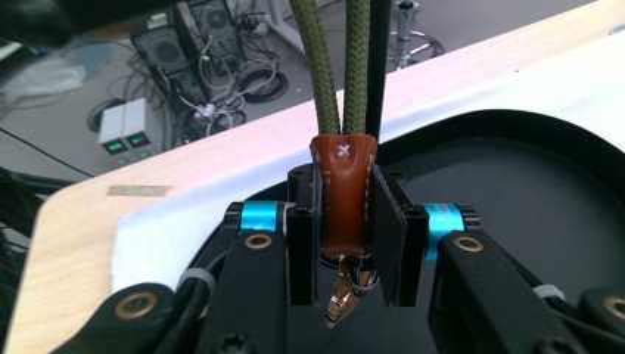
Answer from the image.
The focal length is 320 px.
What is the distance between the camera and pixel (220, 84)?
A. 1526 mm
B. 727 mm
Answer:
A
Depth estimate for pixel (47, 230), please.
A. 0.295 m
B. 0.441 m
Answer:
A
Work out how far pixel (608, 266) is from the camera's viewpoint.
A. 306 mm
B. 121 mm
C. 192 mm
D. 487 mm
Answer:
C
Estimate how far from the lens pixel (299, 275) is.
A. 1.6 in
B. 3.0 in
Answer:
B
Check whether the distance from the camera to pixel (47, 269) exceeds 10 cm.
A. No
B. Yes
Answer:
B
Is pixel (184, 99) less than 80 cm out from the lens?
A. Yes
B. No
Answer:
B
